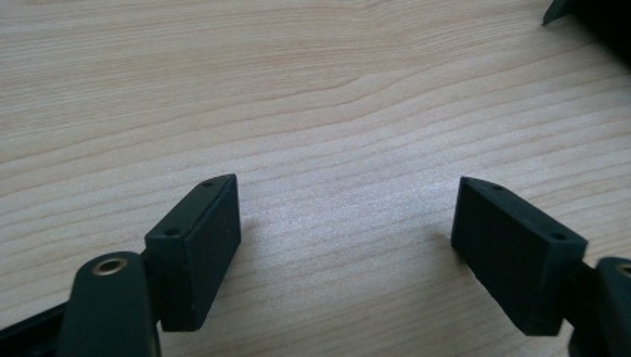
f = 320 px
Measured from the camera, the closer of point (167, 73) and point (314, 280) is point (314, 280).
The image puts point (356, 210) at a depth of 12 cm.
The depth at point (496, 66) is 15 cm.
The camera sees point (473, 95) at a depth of 14 cm.
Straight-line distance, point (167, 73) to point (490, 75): 15 cm.
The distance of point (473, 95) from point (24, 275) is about 18 cm.
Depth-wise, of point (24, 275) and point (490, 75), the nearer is point (24, 275).
